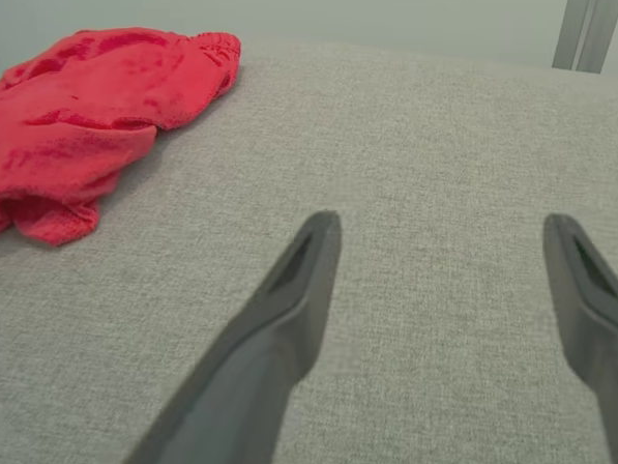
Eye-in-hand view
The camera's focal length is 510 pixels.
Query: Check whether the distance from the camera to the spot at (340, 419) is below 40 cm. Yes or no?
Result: yes
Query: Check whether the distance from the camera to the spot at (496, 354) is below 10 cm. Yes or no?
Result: no
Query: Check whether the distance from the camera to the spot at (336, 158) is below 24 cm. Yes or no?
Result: no
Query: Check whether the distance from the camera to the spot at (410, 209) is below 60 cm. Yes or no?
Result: yes
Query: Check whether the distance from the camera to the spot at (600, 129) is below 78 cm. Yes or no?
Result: yes
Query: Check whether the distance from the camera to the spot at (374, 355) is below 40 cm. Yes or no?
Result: yes
